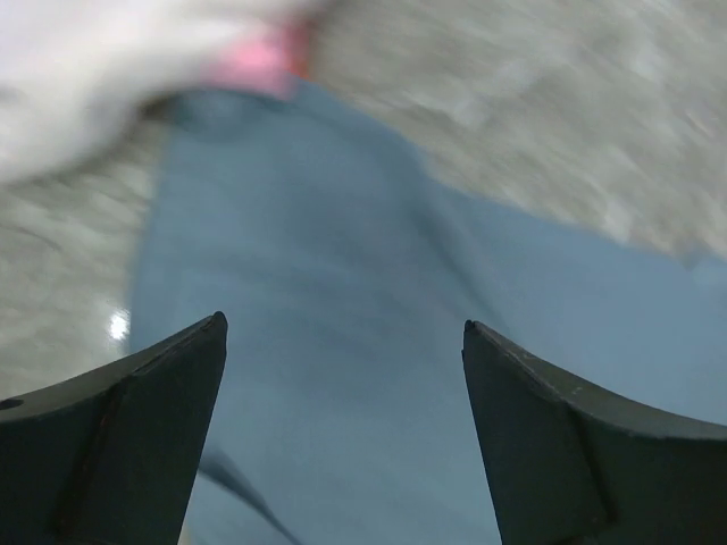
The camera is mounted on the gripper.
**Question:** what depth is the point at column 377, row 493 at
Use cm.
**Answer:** 33.4 cm

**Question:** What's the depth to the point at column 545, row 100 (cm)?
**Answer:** 30.7 cm

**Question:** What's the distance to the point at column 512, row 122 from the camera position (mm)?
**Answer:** 305 mm

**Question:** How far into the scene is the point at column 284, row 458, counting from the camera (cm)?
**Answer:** 31.5 cm

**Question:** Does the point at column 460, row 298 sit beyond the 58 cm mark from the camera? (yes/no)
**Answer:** no

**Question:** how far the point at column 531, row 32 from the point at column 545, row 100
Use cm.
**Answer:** 4.6 cm

